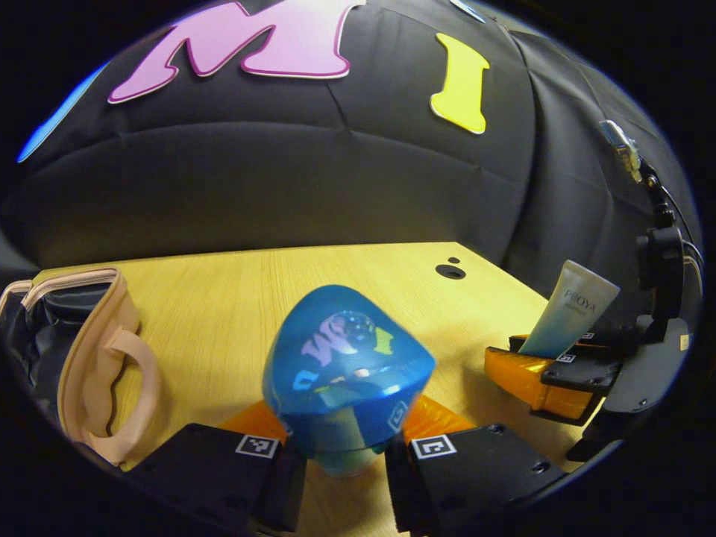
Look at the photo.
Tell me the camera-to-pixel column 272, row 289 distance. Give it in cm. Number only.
29.9
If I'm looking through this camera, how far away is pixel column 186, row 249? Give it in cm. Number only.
33.8
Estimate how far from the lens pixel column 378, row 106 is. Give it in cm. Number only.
28.4
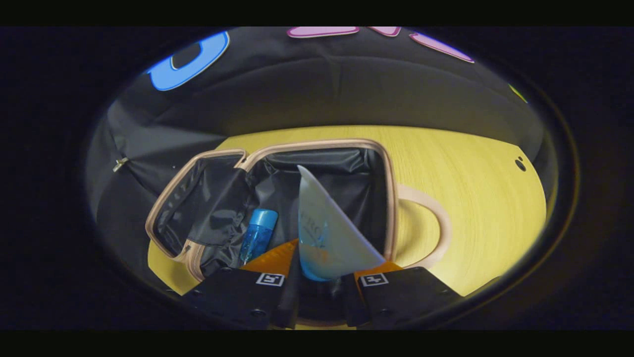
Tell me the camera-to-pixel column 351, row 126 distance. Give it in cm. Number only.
34.7
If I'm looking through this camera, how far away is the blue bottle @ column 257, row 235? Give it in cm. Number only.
18.8
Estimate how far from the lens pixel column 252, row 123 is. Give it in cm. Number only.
38.3
